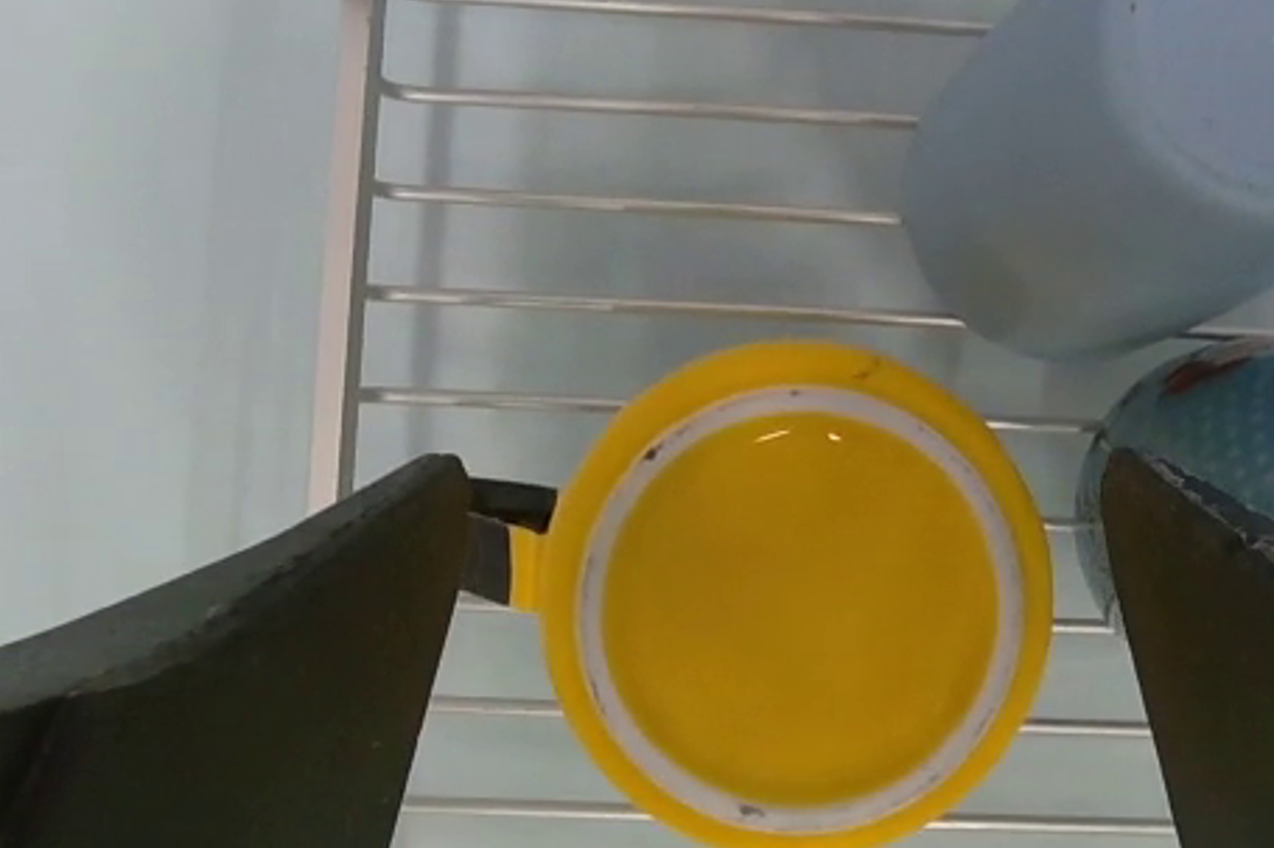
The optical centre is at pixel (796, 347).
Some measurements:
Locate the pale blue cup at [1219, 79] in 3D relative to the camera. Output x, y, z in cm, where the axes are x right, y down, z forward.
[6.0, -3.8, 15.5]
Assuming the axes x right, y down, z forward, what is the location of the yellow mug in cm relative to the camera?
[-0.1, 3.9, 17.5]
